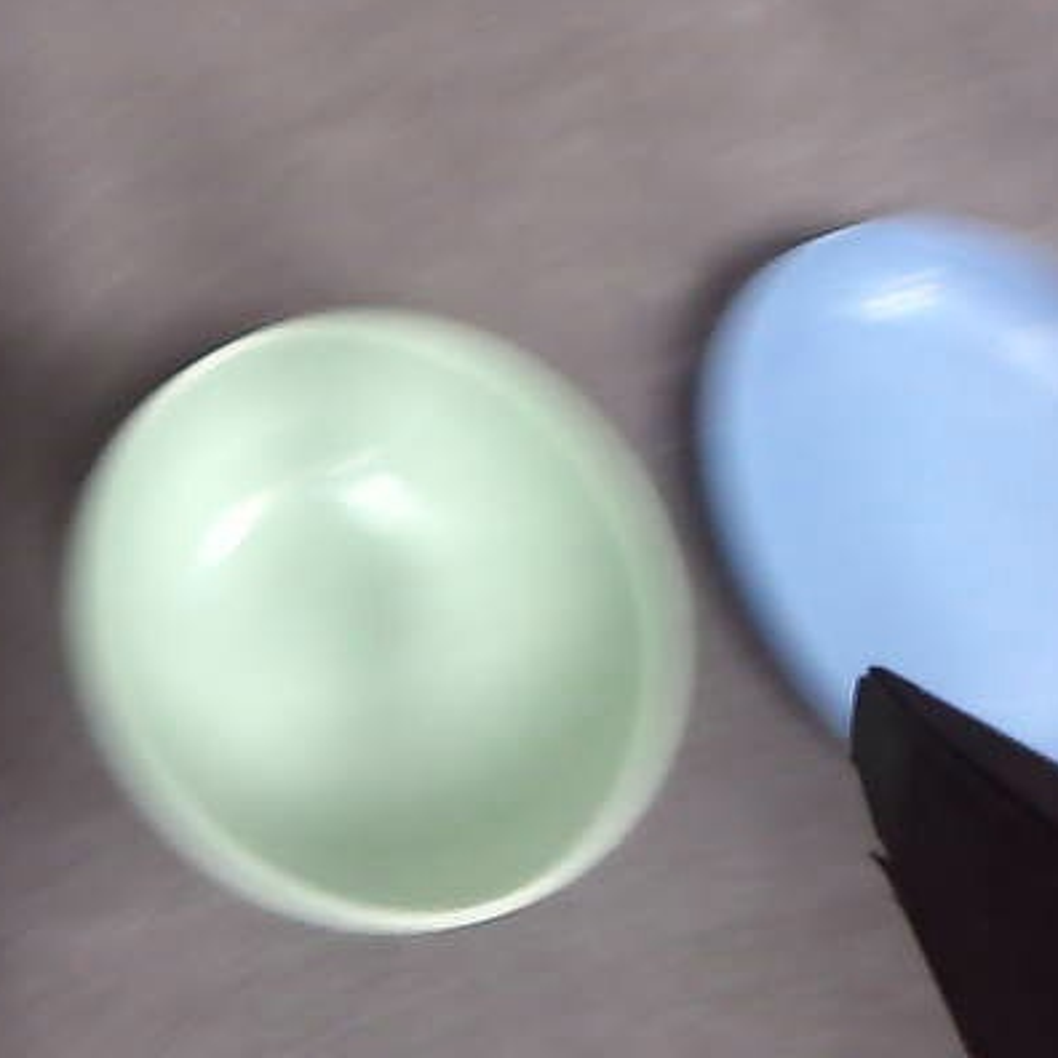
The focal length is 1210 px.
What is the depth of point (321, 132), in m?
0.377
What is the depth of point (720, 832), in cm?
33.2
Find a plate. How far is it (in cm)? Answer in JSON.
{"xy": [979, 500], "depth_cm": 40.0}
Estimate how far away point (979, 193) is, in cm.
46.9
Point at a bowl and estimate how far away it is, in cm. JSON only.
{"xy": [383, 618], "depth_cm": 32.0}
